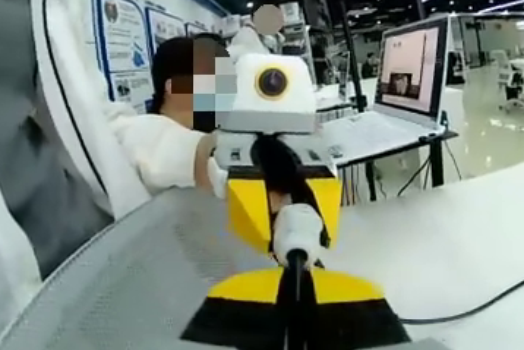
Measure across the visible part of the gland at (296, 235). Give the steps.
Physical size ≈ 2.5 cm
Edges: (272, 235), (321, 235)
Size in pixels = 321 − 272 = 49 px
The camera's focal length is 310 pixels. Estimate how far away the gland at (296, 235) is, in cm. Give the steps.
Distance from the camera = focal length × physical size / size in pixels = 310 × 2.5 / 49 = 15.8 cm
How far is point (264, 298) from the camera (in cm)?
8.7
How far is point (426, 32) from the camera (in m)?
0.639
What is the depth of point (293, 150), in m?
0.238
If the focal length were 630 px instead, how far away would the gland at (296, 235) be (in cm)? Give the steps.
Distance from the camera = focal length × physical size / size in pixels = 630 × 2.5 / 49 = 32.1 cm
